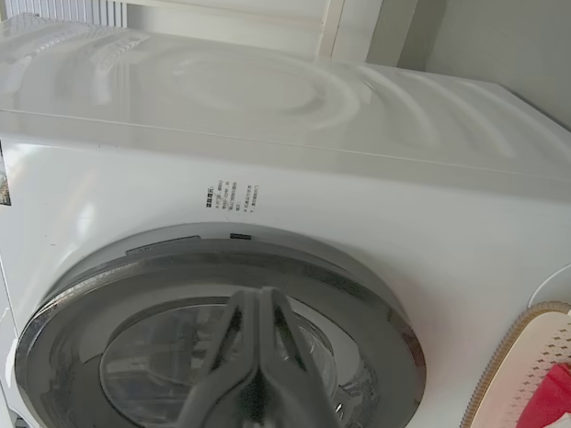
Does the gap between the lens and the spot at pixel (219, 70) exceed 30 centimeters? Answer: yes
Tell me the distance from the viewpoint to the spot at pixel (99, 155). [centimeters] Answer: 37.0 centimeters
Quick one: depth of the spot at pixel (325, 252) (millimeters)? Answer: 422 millimeters
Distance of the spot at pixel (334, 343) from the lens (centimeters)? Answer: 50.4 centimeters
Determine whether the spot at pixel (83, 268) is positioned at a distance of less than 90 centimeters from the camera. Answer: yes
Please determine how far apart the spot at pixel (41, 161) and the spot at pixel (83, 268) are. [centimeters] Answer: 10.7 centimeters
